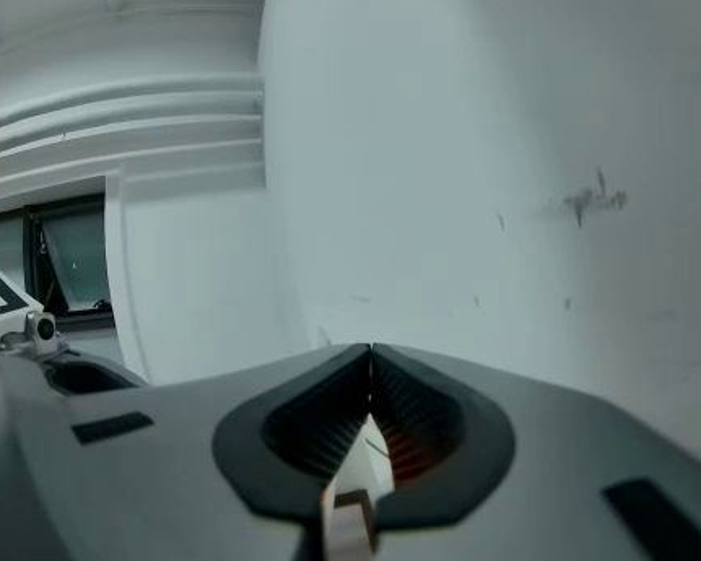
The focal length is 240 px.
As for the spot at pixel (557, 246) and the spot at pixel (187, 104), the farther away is the spot at pixel (187, 104).
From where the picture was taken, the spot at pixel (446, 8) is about 0.087 meters away.
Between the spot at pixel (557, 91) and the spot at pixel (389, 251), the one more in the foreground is the spot at pixel (557, 91).
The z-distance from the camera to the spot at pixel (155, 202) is 1.079 meters.
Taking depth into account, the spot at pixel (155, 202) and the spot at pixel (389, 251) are 1.406 meters apart.
